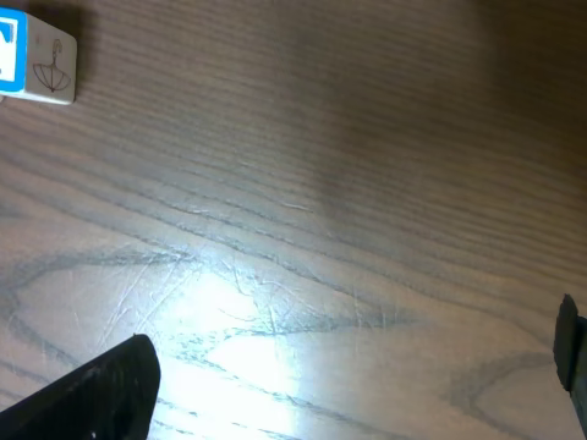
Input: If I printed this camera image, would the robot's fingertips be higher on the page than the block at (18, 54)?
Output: no
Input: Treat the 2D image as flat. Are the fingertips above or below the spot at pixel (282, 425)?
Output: above
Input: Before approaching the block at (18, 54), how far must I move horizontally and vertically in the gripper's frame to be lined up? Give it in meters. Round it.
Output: left: 0.12 / up: 0.07
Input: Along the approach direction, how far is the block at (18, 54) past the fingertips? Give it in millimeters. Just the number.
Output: 87
